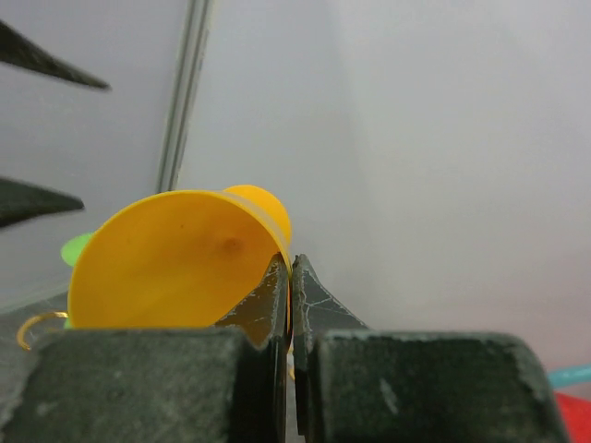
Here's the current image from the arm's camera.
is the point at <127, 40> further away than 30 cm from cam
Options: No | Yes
Yes

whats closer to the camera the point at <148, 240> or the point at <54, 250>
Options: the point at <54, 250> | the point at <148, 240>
the point at <148, 240>

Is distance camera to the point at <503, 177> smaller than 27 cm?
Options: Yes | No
No

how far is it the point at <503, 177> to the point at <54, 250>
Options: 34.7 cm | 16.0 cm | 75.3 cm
75.3 cm

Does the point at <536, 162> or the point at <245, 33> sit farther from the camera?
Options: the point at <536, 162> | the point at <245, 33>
the point at <245, 33>

